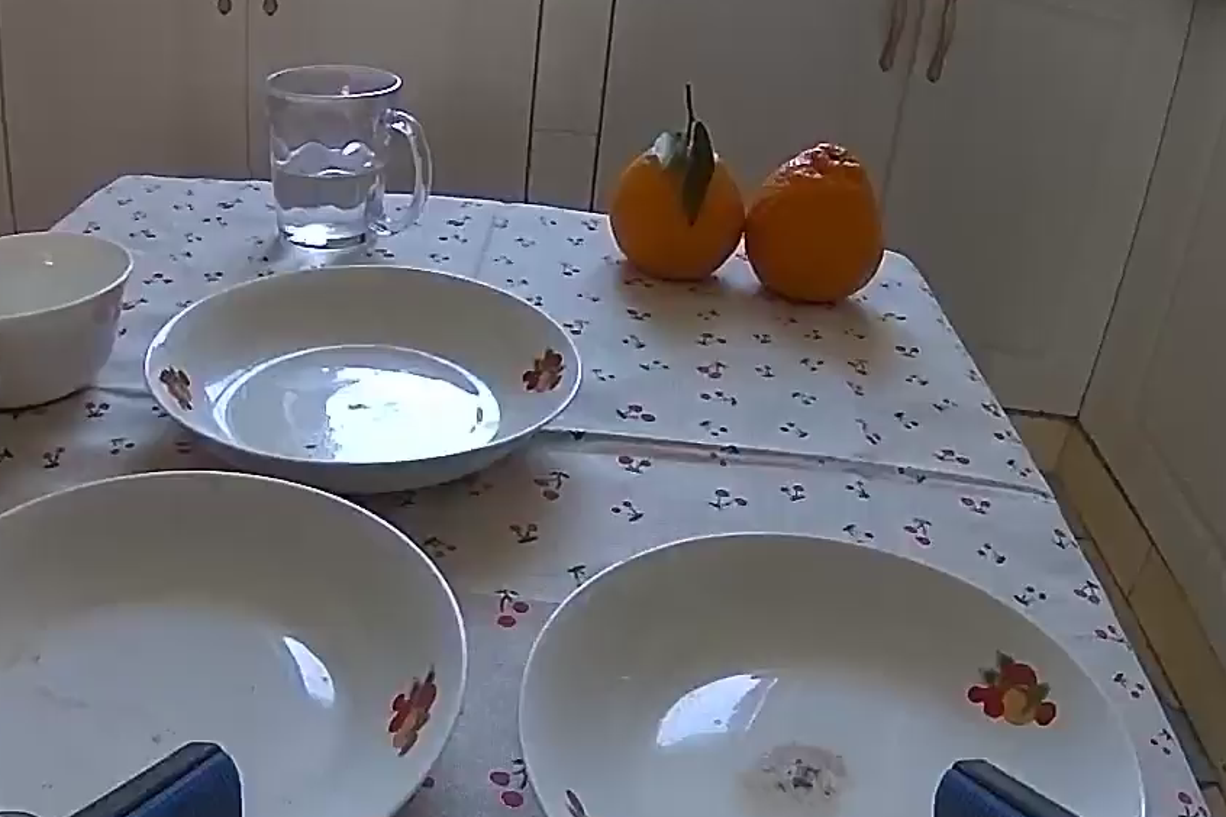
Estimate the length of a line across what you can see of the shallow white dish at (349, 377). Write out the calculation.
Real span ≈ 18.3 cm
Edges: (147, 378), (578, 378)
Span in the image = 578 - 147 = 431 px
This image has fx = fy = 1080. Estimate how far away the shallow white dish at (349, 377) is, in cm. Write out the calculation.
Distance from the camera = focal length * real span / span in the image = 1080 * 18.3 / 431 = 45.9 cm
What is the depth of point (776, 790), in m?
0.311
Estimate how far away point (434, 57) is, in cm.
126.9
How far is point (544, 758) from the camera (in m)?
0.278
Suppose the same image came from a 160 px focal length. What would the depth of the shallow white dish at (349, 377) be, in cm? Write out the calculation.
Distance from the camera = focal length * real span / span in the image = 160 * 18.3 / 431 = 6.8 cm
